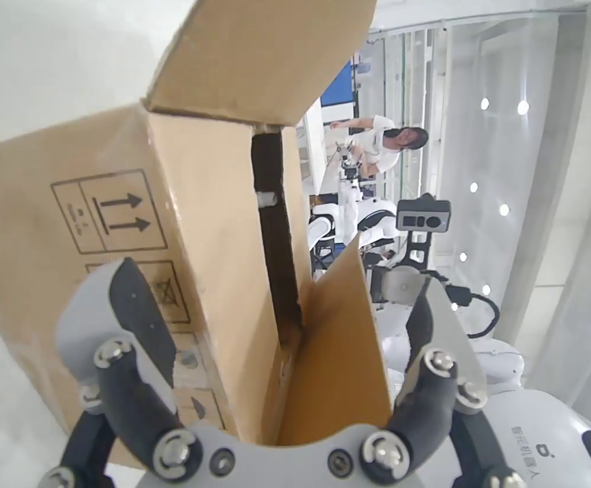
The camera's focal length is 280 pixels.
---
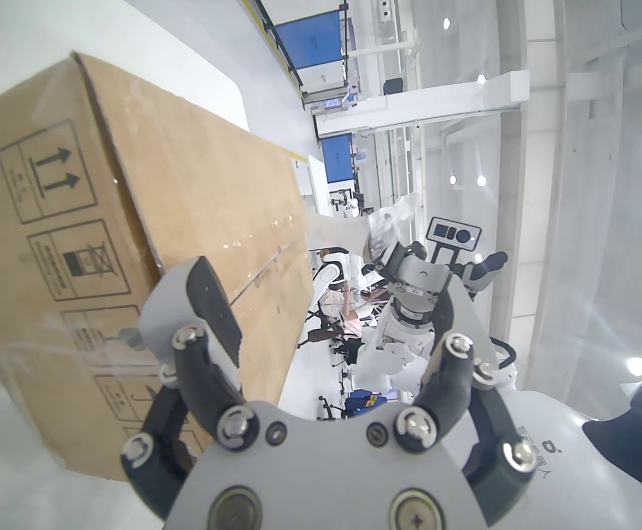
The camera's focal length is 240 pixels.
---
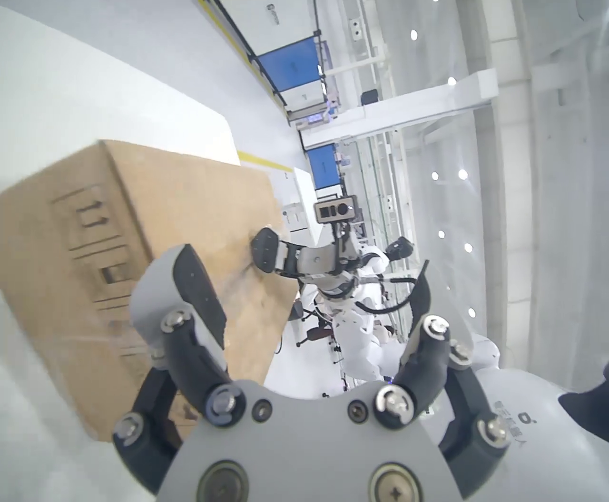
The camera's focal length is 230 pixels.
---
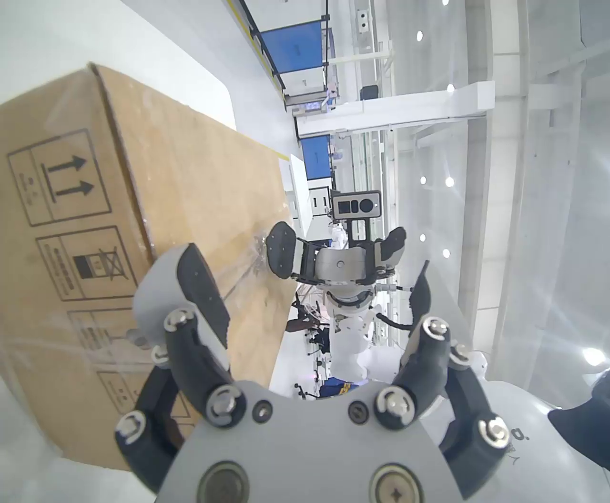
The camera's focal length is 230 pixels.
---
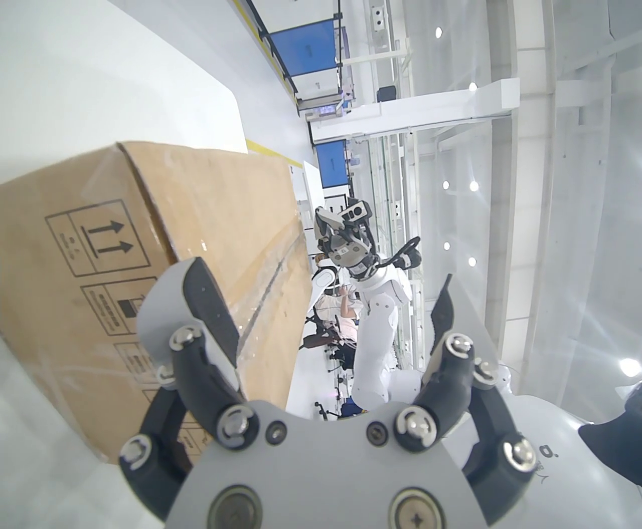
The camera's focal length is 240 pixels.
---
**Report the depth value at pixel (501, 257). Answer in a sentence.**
Along the camera's viewing axis, pixel (501, 257) is 477 cm out.

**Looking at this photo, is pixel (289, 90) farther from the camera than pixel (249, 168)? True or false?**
True.

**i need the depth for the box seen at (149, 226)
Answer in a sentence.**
Judging by eye, the box seen at (149, 226) is 11 cm from the camera.

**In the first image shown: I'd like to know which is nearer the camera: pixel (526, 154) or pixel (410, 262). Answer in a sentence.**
In the comparison between pixel (526, 154) and pixel (410, 262), the closer to the camera is pixel (410, 262).

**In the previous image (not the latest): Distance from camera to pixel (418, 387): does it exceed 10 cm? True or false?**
False.

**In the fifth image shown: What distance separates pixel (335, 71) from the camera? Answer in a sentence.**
From where the picture was taken, pixel (335, 71) is about 409 cm away.

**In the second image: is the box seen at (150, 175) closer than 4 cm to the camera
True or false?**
False.

